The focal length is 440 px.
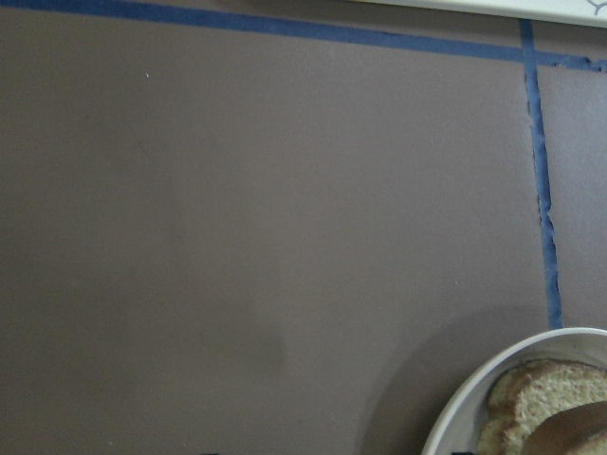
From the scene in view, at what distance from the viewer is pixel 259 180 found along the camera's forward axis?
0.224m

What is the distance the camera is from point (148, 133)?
0.212 m

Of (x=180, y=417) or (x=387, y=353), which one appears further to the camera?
(x=387, y=353)

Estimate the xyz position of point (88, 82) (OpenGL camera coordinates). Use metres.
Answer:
(-0.101, 0.069, -0.208)

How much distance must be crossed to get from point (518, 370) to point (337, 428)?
9.8cm

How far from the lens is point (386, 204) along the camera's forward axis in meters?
0.240

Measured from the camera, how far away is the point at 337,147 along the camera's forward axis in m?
0.237

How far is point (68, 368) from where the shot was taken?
19.2 cm

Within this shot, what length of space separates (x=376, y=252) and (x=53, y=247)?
155 mm

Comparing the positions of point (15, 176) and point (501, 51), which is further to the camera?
point (501, 51)

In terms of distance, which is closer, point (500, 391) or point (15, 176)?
point (15, 176)

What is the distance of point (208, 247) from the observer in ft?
0.699

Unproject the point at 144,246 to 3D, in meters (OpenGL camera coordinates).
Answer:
(-0.074, -0.008, -0.206)

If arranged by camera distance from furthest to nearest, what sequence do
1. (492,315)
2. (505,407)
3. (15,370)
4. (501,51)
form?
(501,51) > (492,315) > (505,407) > (15,370)

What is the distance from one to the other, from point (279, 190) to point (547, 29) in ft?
0.691

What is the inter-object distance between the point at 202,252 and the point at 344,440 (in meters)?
0.116

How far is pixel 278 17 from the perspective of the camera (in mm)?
237

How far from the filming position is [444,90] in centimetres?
25.8

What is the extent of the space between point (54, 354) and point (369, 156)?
0.588 feet

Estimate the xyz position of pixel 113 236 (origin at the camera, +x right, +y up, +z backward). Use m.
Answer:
(-0.087, -0.003, -0.203)

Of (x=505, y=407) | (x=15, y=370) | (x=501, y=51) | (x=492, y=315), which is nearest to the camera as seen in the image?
(x=15, y=370)

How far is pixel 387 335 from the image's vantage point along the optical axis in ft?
0.759

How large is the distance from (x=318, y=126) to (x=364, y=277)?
8.4cm
